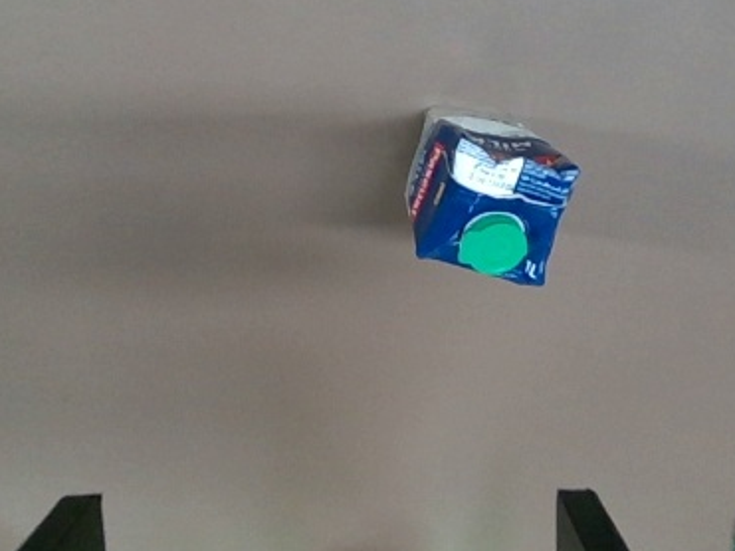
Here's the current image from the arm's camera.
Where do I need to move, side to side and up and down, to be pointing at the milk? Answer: 2.5 inches to the right and 1.9 inches up, then it's aligned.
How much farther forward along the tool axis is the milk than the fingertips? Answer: Approximately 8.6 inches.
